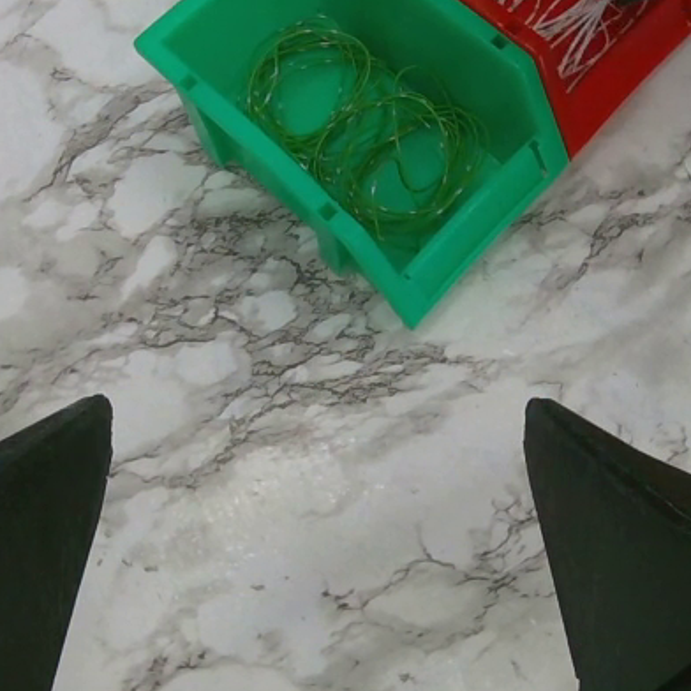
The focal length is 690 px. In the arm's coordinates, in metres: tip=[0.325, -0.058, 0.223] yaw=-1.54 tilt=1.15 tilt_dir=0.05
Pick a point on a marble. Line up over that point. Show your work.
Marble: pixel (316, 566)
Spot straight below the gripper: (350, 476)
Offset right in the picture ≈ -0.017 m
Offset up in the picture ≈ -0.043 m
Picture right, in the arm's axes = (cos(yaw), sin(yaw)) = (cos(-1.54), sin(-1.54)) = (0.031, -1.000)
Picture up, in the arm's axes = (-sin(yaw), cos(yaw)) = (1.000, 0.031)
Move = offset right · picture right + offset up · picture up = -0.017 · (0.031, -1.000) + (-0.043) · (1.000, 0.031) = (-0.044, 0.016) m
Goal = tip + move = (0.325, -0.058) + (-0.044, 0.016) = (0.281, -0.042) m
Distance to move = √((-0.044)² + 0.016²) = 0.047 m
Lined up to begin with (within 0.02 m)? 0.047 ≥ 0.02, so no
